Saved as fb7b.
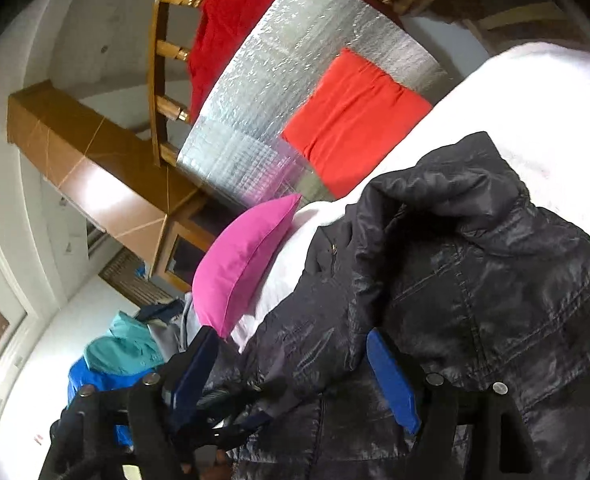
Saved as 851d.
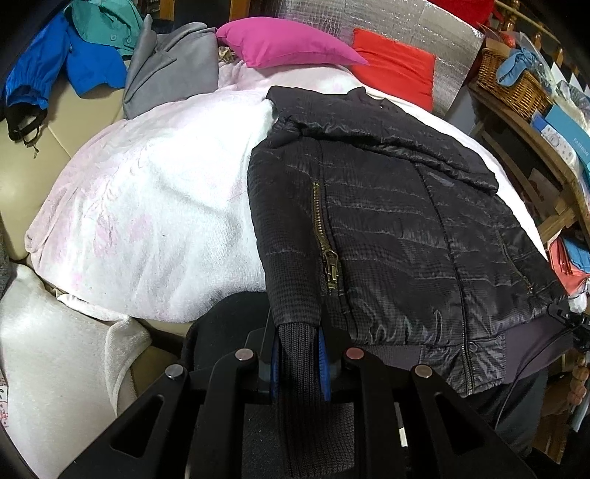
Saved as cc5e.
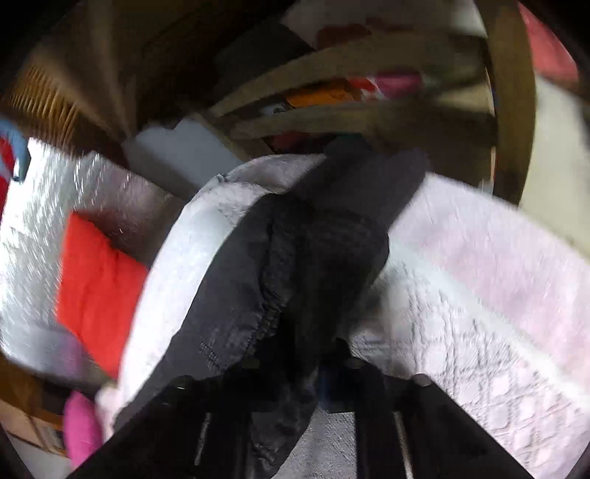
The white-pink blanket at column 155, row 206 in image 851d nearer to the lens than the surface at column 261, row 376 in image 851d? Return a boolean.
false
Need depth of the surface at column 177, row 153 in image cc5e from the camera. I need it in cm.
Its depth is about 61.4 cm.
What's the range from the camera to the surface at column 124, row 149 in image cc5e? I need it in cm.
Around 49.1 cm.
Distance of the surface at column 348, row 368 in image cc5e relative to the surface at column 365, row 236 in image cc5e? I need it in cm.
Roughly 6.5 cm in a straight line.
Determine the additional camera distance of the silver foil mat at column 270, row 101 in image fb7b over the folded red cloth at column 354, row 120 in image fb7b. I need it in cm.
Just about 15.0 cm.
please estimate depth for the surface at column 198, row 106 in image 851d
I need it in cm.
That's 37.6 cm.
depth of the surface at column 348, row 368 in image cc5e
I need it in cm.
That's 7.8 cm.
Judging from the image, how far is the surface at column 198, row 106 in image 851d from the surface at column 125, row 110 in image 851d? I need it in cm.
Approximately 17.4 cm.
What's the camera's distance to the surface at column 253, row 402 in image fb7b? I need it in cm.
Somewhere near 22.0 cm.
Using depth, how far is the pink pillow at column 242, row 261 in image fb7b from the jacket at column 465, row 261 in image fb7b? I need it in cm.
roughly 44.5 cm
